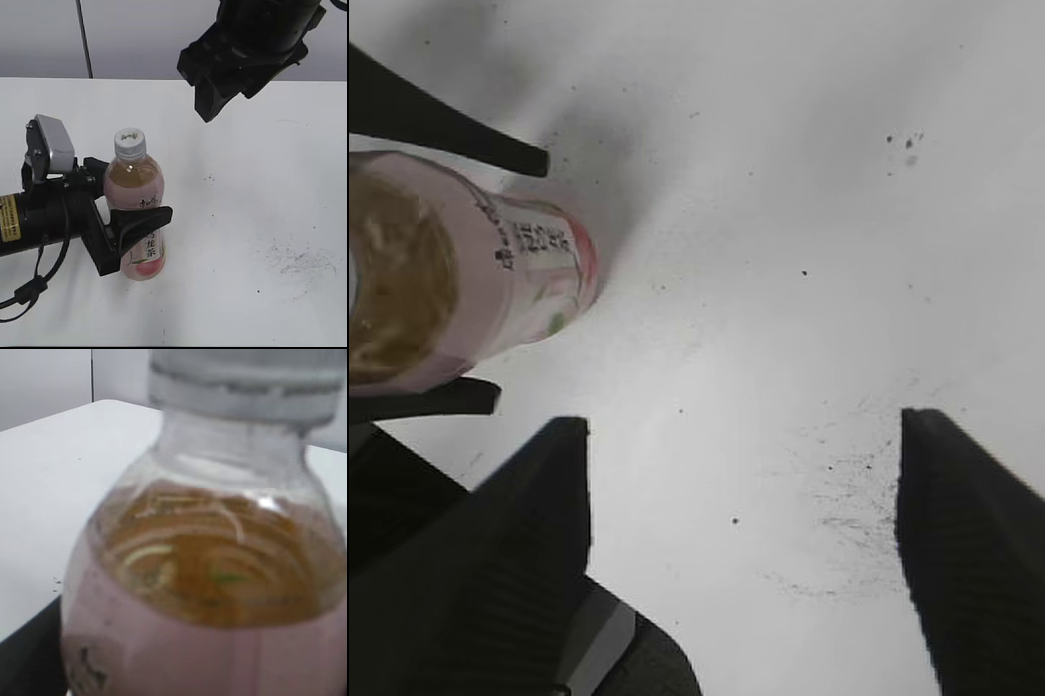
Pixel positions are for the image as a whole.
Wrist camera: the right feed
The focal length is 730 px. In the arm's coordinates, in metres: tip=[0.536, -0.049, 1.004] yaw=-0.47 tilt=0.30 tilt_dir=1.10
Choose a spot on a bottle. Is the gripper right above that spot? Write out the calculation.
Bottle: at (440, 270)
Where the gripper would land: (740, 308)
Gap right in the image ≈ -0.072 m
Gap up in the image ≈ 0.030 m
Image right, in the arm's axes = (cos(yaw), sin(yaw)) = (cos(-0.47), sin(-0.47)) = (0.892, -0.453)
Image up, in the arm's axes = (-sin(yaw), cos(yaw)) = (0.453, 0.892)
Move = gap right × image right + gap up × image up = -0.072 × (0.892, -0.453) + 0.030 × (0.453, 0.892) = (-0.051, 0.059) m
New position = tip + move = (0.536, -0.049) + (-0.051, 0.059) = (0.485, 0.010) m
Length of the move = √((-0.051)² + 0.059²) = 0.078 m
Lined up (within 0.02 m)? 0.078 ≥ 0.02, so no
